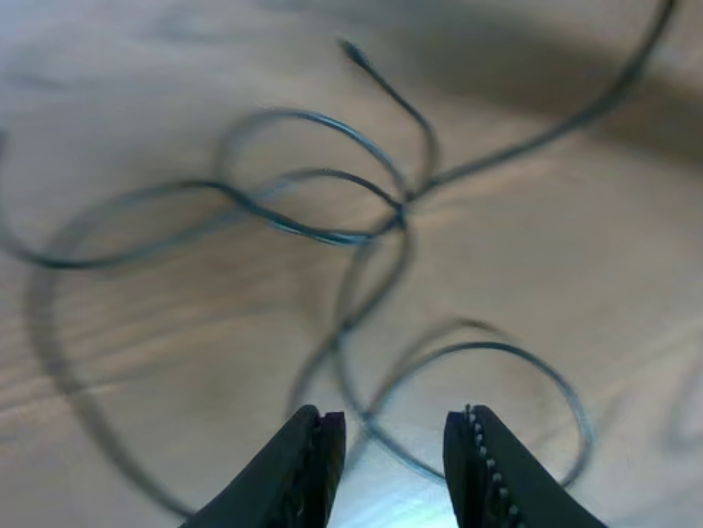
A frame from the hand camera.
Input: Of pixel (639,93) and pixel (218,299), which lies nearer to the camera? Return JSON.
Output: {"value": "pixel (218,299)"}
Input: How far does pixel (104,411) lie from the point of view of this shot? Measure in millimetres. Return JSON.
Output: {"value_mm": 306}
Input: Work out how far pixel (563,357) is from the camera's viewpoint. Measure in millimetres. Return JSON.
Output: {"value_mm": 335}
